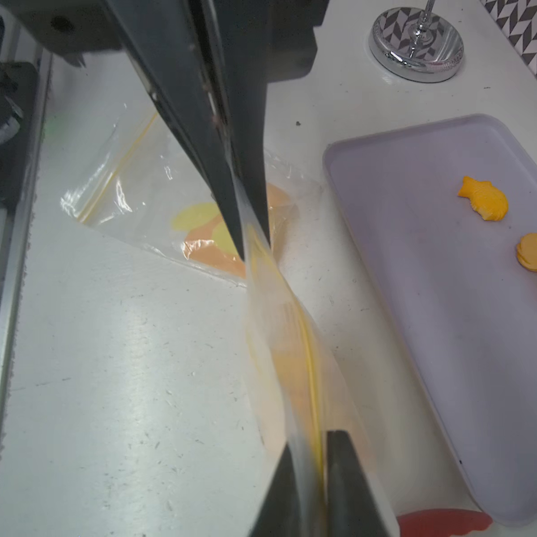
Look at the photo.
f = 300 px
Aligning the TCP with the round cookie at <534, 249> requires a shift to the right.
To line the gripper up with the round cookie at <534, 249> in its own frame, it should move 0.265 m to the right and 0.036 m down.
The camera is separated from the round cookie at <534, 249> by 0.338 m.
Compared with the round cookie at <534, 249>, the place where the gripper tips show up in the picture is lower.
